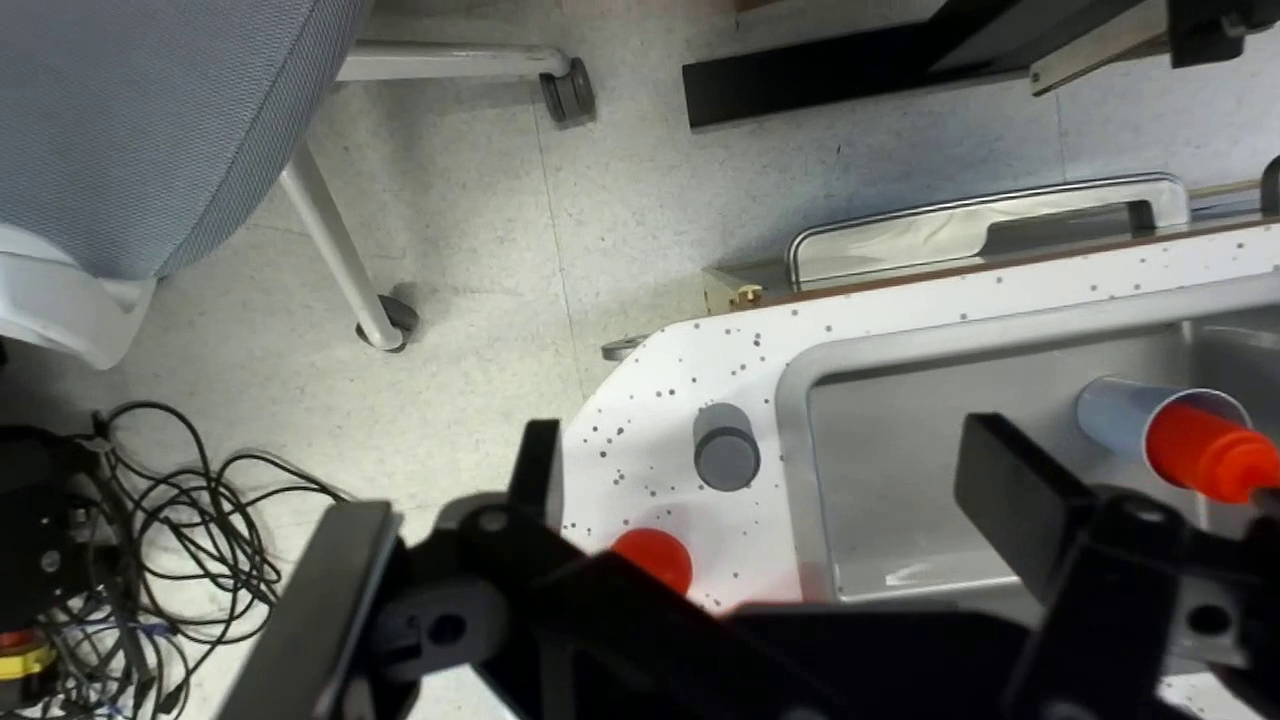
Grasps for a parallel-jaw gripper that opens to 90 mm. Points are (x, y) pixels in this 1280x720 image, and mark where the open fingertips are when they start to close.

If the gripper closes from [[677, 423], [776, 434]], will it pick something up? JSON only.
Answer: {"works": true}

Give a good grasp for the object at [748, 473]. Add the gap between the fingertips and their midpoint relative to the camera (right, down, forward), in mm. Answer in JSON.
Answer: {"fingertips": [[671, 447], [780, 438]], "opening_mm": 49, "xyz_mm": [39, 37, 332]}

